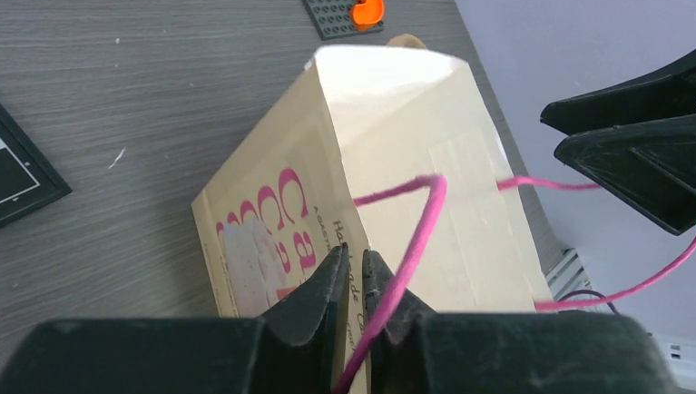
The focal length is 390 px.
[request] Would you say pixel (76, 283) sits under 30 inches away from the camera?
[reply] yes
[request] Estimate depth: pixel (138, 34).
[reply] The z-distance from the camera to pixel (138, 34) is 16.1 inches.
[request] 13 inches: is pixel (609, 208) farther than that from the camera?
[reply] yes
